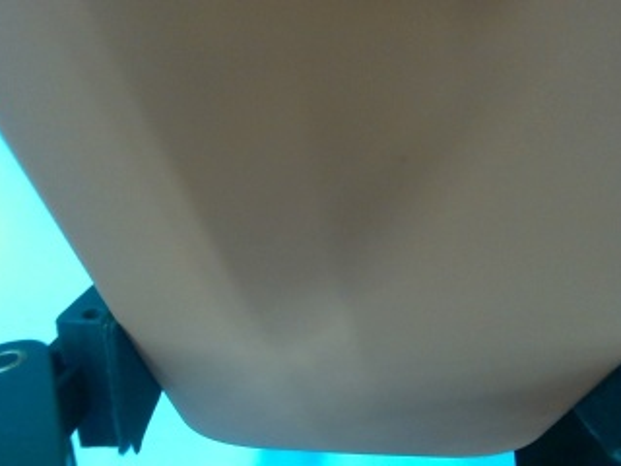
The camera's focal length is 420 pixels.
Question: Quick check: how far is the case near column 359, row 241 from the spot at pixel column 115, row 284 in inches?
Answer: 1.5 in

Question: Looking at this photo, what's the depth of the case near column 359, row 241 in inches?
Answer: 2.1 in

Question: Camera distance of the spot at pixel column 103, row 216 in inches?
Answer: 2.2 in

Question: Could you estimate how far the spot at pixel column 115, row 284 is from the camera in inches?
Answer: 2.5 in

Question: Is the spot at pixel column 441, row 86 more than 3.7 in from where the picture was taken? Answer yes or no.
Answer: no

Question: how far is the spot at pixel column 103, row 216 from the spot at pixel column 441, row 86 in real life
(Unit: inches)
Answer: 1.7 in

